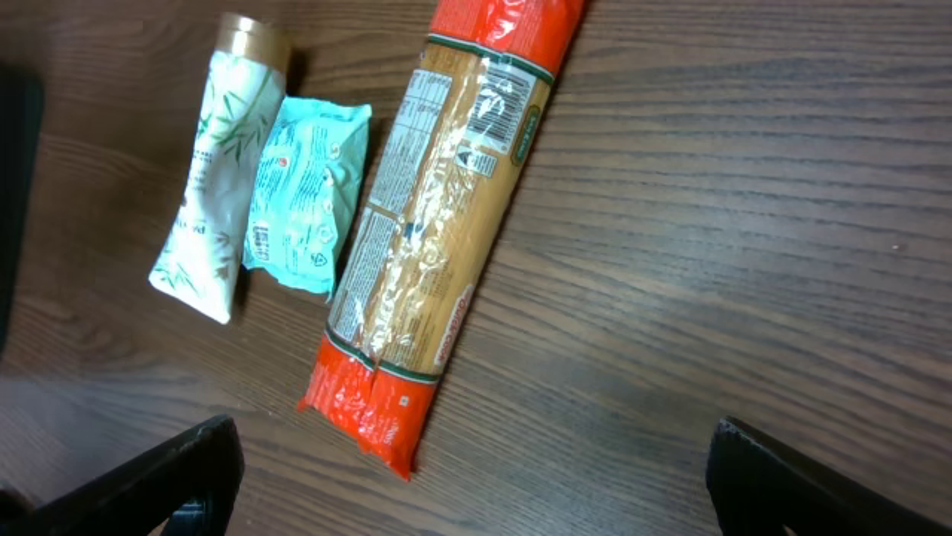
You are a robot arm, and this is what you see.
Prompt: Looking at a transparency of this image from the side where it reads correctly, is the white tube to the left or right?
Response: left

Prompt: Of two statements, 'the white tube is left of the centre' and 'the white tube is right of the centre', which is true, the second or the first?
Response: the first

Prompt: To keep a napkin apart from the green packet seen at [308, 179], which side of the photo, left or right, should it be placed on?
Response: right

